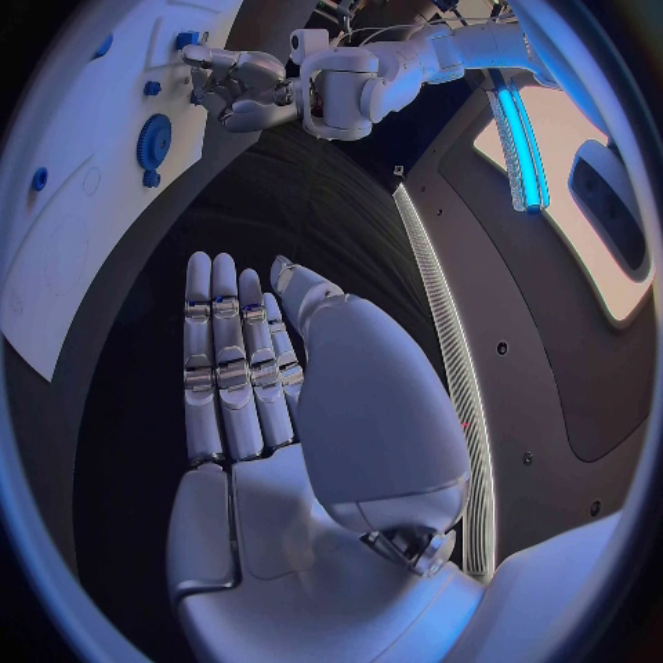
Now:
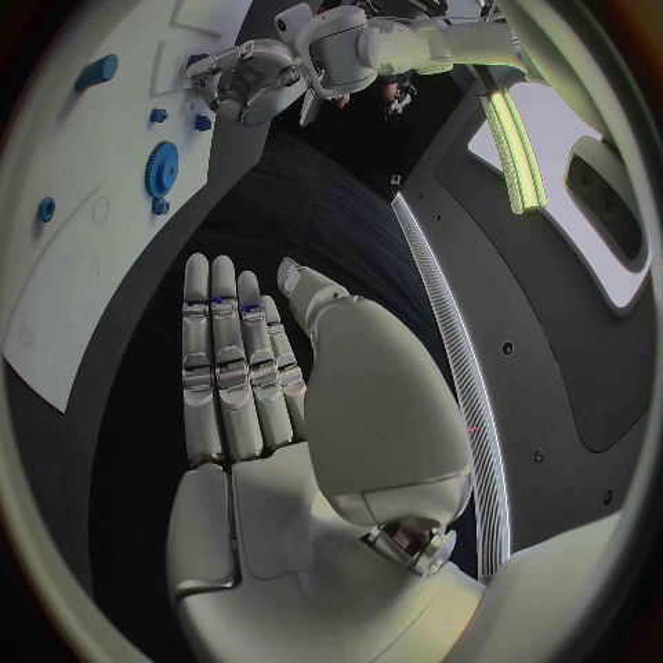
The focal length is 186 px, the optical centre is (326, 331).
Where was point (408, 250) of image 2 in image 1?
[407, 242]
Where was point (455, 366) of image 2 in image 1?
[448, 361]
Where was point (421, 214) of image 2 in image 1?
[423, 207]
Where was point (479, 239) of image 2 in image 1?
[480, 237]
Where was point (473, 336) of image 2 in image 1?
[468, 333]
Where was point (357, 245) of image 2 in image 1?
[355, 232]
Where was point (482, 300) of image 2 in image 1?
[480, 298]
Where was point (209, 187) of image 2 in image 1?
[203, 162]
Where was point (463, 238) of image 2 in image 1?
[463, 234]
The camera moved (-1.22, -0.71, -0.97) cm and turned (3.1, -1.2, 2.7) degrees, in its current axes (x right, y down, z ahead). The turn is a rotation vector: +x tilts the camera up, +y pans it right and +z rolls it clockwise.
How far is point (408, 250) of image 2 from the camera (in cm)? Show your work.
Match in image 1: (407, 242)
Lens distortion: too large to triangulate
Depth ≈ 189.6 cm
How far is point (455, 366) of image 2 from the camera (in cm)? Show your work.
Match in image 1: (448, 361)
Lens distortion: too large to triangulate
Depth ≈ 118.8 cm
